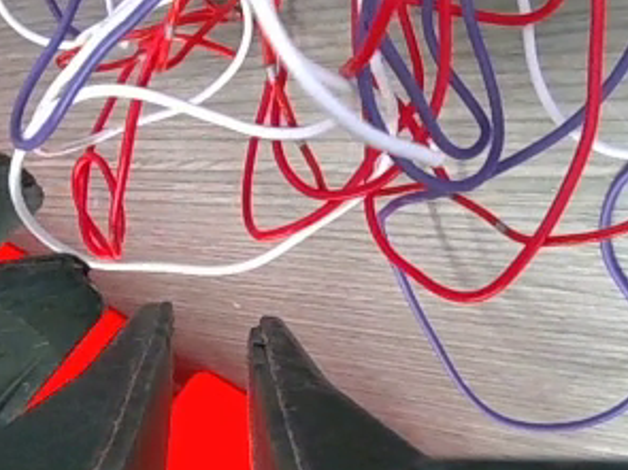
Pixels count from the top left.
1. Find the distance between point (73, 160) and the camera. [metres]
0.243m
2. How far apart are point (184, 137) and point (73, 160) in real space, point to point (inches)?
1.9in
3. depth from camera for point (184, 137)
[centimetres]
21.5cm
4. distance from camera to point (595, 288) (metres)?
0.189m
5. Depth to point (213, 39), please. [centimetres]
19.0cm
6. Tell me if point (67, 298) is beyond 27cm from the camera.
no
